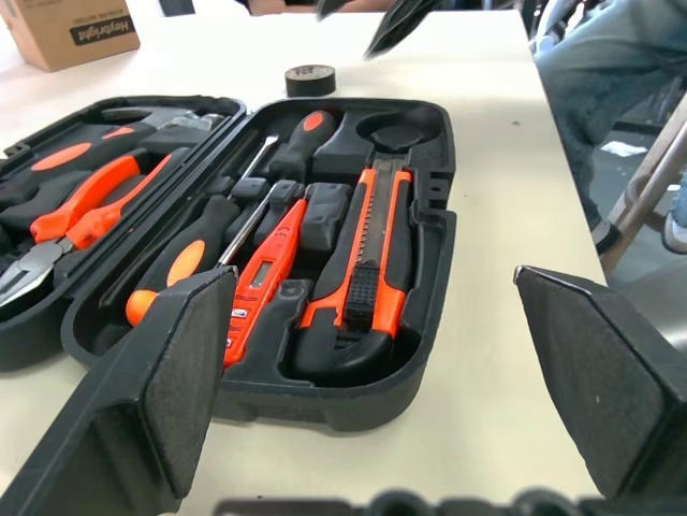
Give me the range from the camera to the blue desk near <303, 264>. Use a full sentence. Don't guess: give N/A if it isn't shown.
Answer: N/A
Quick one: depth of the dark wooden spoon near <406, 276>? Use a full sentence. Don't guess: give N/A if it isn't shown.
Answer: N/A
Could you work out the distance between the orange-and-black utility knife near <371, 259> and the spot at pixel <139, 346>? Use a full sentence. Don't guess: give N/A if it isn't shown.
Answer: The Euclidean distance from the orange-and-black utility knife near <371, 259> to the spot at pixel <139, 346> measures 12.5 centimetres.
